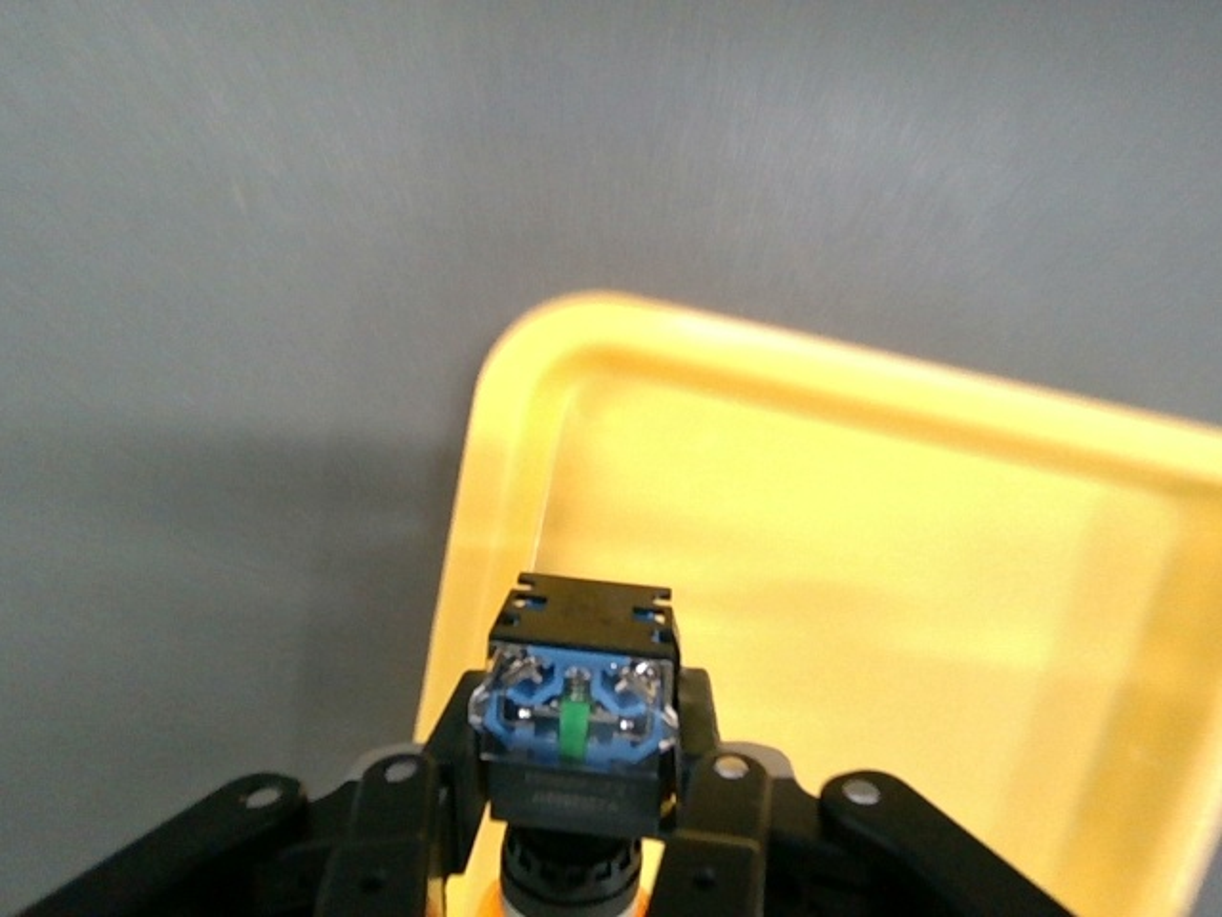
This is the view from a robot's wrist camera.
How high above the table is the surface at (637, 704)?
129 mm.

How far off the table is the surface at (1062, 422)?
18 mm.

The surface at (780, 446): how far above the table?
0 mm.

